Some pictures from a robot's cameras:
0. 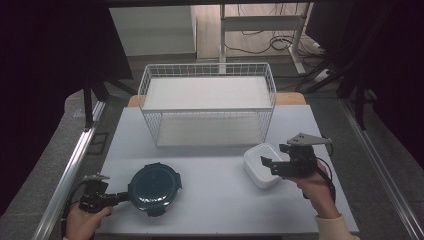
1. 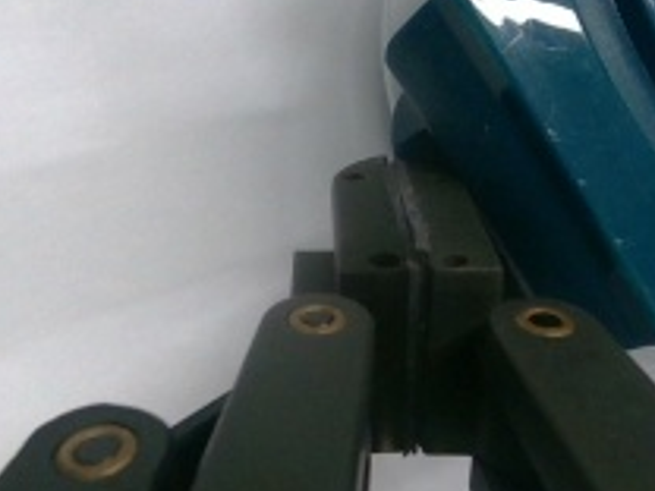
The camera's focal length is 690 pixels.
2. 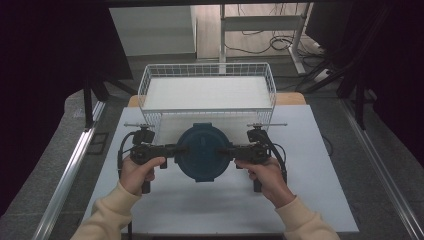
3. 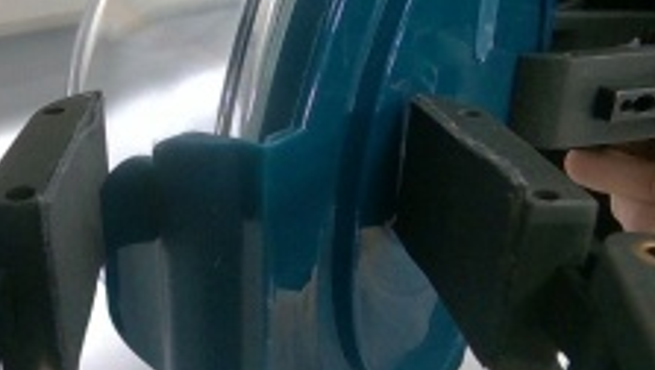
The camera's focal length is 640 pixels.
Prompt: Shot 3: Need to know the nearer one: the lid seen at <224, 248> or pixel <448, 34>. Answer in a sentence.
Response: The lid seen at <224, 248> and pixel <448, 34> differ in depth, and the closer of them is the lid seen at <224, 248>.

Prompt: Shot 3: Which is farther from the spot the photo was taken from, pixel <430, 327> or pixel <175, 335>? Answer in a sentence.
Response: Between pixel <430, 327> and pixel <175, 335>, the greater distance from the camera belongs to pixel <430, 327>.

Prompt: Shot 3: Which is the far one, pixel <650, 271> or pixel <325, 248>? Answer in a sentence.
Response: Between pixel <650, 271> and pixel <325, 248>, the one lying at greater depth is pixel <325, 248>.

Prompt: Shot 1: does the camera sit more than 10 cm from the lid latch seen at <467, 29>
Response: No.

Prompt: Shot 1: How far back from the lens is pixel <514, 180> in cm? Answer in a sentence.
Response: The range from the camera to pixel <514, 180> is 9 cm.

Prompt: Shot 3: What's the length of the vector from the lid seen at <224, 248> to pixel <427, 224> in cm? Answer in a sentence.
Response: The distance separating the lid seen at <224, 248> and pixel <427, 224> is roughly 3 cm.

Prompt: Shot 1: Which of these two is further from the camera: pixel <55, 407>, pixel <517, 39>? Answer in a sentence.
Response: Ranking pixel <55, 407> and pixel <517, 39> by depth, the farther comes out as pixel <55, 407>.

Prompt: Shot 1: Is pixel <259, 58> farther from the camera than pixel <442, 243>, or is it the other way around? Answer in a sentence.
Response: For pixel <259, 58> versus pixel <442, 243>, the deeper object is pixel <259, 58>.

